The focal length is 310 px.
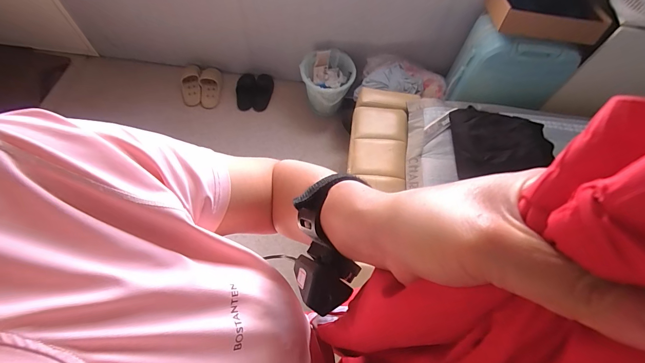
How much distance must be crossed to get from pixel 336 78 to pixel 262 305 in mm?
1556

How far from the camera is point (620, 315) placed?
9.3 cm

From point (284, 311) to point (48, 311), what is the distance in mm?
155

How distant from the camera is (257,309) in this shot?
0.24 m

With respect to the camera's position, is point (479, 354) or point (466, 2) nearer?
point (479, 354)

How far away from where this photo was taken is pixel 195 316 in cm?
20.2

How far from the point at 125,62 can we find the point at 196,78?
19.29 inches

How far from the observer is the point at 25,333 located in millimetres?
144

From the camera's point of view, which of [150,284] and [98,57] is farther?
[98,57]

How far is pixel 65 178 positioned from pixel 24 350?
0.08 metres

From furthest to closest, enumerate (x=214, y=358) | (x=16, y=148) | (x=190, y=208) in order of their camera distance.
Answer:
(x=190, y=208) > (x=214, y=358) > (x=16, y=148)

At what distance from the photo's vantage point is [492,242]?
4.33 inches

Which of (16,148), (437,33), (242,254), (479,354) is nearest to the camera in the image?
(479,354)

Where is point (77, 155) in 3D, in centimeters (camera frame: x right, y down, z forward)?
(-14.3, -1.5, 18.3)

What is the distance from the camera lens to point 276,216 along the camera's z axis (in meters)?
0.32

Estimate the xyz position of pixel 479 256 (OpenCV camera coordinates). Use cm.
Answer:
(5.6, 2.7, 11.2)

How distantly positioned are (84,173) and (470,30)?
155.0 cm

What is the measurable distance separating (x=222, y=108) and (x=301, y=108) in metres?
0.46

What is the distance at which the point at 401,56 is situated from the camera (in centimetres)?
161.5

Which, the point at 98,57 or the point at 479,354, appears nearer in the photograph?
the point at 479,354

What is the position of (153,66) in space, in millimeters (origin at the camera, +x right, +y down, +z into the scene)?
(-999, -680, 1851)

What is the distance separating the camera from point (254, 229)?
0.33 meters

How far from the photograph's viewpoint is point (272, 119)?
1813mm
